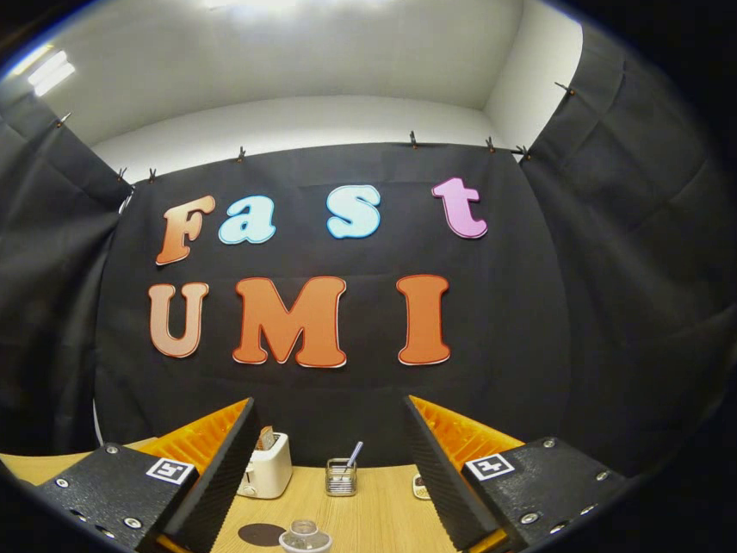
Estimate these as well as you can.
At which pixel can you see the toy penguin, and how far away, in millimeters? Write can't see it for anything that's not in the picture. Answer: can't see it
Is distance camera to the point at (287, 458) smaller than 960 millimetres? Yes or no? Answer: yes
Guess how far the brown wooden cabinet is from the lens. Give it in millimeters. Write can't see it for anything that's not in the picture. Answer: can't see it
